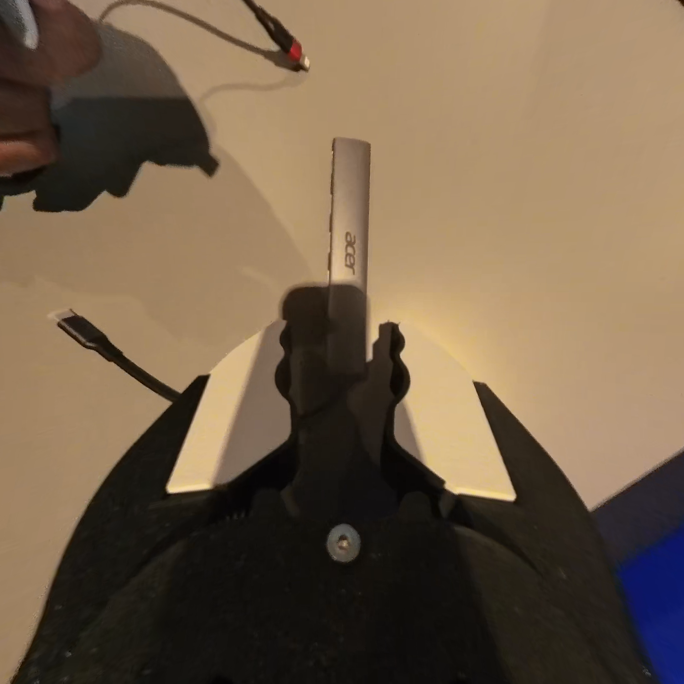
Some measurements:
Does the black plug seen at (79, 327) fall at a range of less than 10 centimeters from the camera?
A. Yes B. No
B
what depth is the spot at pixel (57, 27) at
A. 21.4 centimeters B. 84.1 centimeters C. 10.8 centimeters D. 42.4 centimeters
C
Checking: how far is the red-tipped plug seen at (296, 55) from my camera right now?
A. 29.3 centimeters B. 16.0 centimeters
B
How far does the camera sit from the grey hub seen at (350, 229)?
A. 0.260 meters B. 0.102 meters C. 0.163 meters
C
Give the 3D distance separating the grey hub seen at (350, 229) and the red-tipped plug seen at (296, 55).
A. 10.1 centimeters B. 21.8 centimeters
A
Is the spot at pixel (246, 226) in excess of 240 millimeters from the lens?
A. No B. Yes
A
